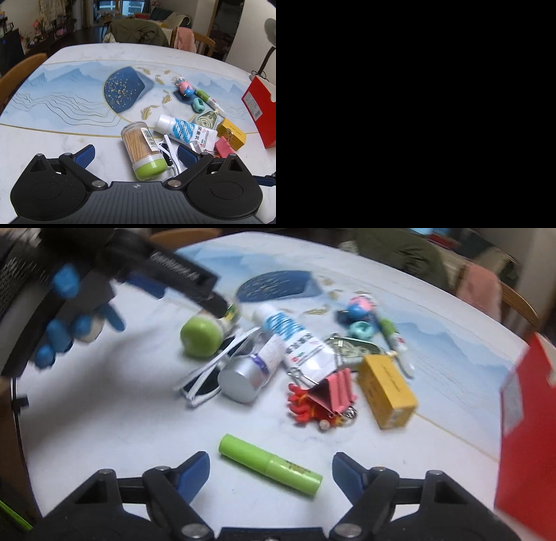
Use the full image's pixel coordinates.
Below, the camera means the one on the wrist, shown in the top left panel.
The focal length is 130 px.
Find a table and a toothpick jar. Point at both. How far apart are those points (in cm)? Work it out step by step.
Table: pixel (51, 138), depth ≈ 20.7 cm
Toothpick jar: pixel (143, 151), depth ≈ 16.4 cm
Difference in the image plane ≈ 17.3 cm
Depth difference = 20.7 - 16.4 = 4.3 cm
Distance = √(difference in the image plane² + depth difference²) = √(17.3² + 4.3²) = 17.8 cm
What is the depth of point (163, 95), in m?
0.311
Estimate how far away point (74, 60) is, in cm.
40.3
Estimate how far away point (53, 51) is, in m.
2.256
